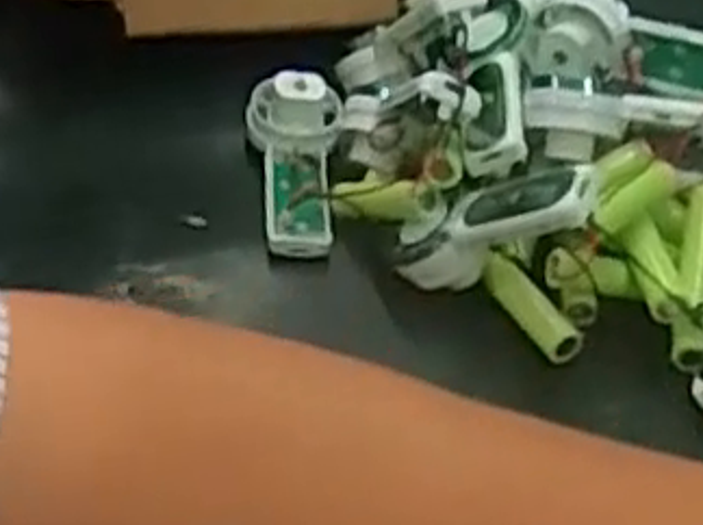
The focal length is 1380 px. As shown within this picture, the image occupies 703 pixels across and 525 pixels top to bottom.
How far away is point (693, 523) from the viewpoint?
0.982 feet

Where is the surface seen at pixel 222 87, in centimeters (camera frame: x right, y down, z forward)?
(-5.7, -7.7, 60.0)

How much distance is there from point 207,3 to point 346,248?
0.588 feet

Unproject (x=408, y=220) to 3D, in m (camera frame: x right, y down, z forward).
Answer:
(0.021, -0.016, 0.519)

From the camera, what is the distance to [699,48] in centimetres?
51.9

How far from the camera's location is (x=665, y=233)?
0.528 m

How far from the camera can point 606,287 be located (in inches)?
20.19

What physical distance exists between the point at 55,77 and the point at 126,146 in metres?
0.046

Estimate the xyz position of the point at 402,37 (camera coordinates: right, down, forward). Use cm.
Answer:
(2.1, -9.3, 56.8)

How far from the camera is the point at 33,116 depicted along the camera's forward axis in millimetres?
621

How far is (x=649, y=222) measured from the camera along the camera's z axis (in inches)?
20.03

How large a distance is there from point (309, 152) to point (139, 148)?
0.089 m

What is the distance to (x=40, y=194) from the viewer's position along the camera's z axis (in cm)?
62.6

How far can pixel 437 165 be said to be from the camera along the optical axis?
50.6cm

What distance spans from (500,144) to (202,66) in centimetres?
15.8

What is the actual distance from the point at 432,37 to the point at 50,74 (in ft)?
0.580

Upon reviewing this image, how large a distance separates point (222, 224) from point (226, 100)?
0.227 ft

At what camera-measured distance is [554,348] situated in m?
0.502
